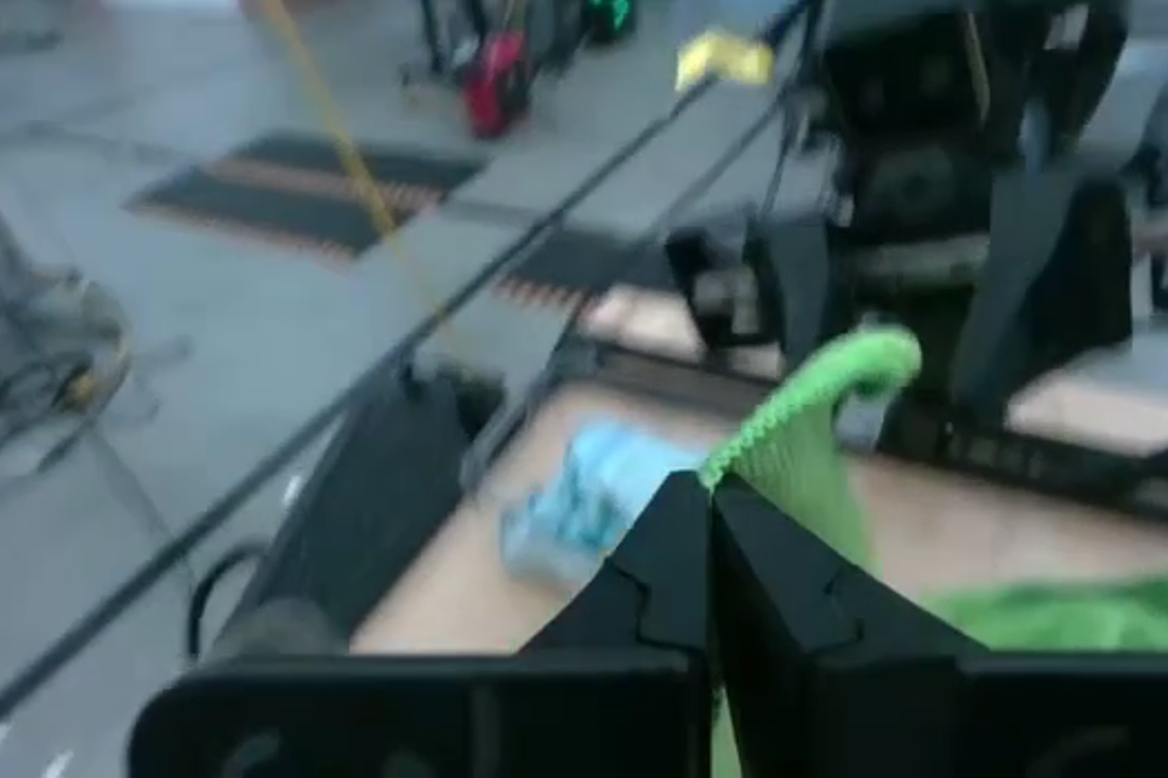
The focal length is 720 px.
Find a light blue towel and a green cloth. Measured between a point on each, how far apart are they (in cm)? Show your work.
Light blue towel: at (561, 530), depth: about 55.4 cm
Green cloth: at (1106, 614), depth: about 45.1 cm
Offset across the image: about 35.7 cm
Depth offset = 55.4 - 45.1 = 10.3 cm
Total distance = sqrt(offset across the image^2 + depth offset^2) = sqrt(35.7^2 + 10.3^2) = 37.2 cm
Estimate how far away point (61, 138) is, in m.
3.91
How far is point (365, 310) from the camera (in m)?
2.52
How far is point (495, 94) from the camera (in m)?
3.65
